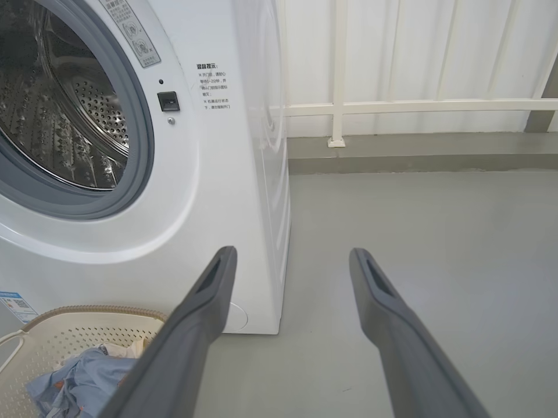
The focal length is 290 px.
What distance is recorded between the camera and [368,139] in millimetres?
1252

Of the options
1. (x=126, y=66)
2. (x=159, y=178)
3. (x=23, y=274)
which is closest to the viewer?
(x=126, y=66)

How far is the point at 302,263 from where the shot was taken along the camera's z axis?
725 mm

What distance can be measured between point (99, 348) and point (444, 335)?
62.5 centimetres

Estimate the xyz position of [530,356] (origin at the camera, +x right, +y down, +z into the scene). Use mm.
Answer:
(441, 260, 479)

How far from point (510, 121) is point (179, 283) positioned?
1417 millimetres

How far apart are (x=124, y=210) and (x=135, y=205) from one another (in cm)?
2.5

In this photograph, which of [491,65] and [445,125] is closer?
[491,65]

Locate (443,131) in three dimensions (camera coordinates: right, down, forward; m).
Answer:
(0.714, -0.335, 1.225)

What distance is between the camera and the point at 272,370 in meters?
0.504

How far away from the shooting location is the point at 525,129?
117.2 cm

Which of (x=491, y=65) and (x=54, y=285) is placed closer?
(x=54, y=285)

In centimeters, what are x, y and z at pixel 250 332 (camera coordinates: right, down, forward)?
(-5.2, 23.2, 53.8)

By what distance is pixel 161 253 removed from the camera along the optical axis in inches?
17.28

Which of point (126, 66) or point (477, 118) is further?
point (477, 118)

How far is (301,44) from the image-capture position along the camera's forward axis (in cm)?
104.4

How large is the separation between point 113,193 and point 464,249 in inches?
30.91

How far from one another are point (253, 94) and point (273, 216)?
198 mm

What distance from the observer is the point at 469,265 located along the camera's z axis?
0.671 meters

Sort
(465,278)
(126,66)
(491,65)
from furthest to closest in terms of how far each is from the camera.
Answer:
(491,65) > (465,278) > (126,66)

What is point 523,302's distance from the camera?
572mm

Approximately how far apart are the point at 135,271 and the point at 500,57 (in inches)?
50.26

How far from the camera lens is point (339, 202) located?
96.1 centimetres
